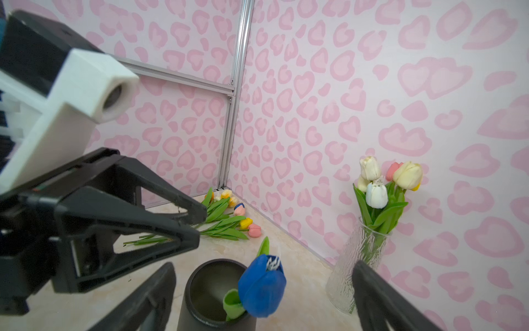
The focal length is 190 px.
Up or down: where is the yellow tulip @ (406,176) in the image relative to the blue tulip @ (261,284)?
up
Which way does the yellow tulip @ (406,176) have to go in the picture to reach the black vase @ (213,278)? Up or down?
down
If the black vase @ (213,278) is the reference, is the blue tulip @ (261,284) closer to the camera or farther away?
closer
